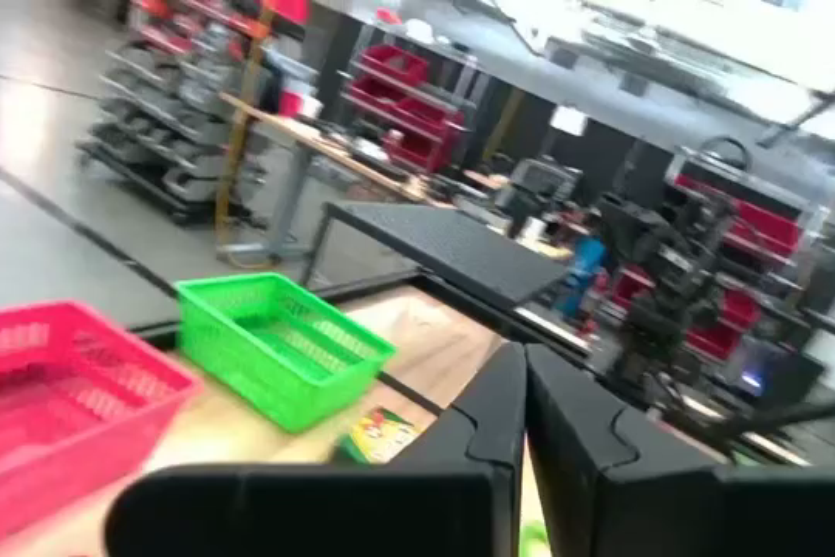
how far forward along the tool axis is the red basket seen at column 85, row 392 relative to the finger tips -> 17 cm from the fingertips.
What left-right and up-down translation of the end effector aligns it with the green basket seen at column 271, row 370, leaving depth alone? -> Move 16 cm left and 12 cm down.
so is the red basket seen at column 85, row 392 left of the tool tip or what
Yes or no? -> yes
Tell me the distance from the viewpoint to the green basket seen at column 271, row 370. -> Roughly 36 cm from the viewpoint.
